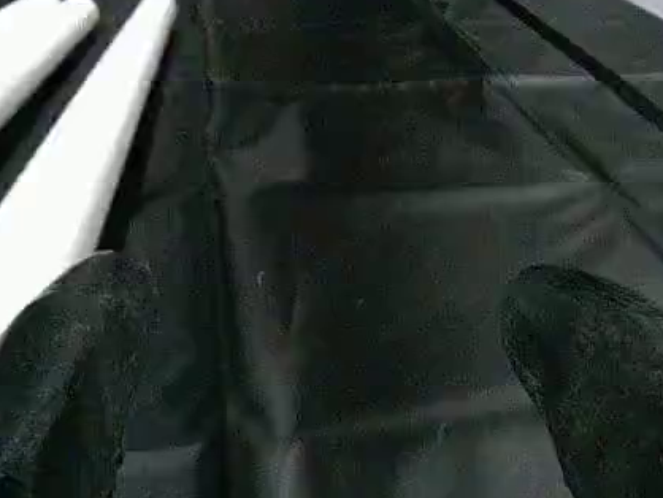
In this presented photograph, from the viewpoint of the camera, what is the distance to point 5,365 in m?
0.066

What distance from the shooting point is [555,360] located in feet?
0.295

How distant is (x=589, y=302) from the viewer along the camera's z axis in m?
0.085

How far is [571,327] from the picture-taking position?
0.283ft

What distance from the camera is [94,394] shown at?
0.240ft

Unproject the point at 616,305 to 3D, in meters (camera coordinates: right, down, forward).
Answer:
(0.036, 0.007, 0.083)

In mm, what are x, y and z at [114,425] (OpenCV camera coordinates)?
(-28, 23, 80)

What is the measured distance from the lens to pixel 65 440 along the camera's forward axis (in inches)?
2.55

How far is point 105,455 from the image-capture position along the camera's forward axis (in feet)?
0.252

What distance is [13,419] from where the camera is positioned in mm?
59

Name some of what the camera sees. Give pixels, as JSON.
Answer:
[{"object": "outermost leg", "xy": [54, 218]}]
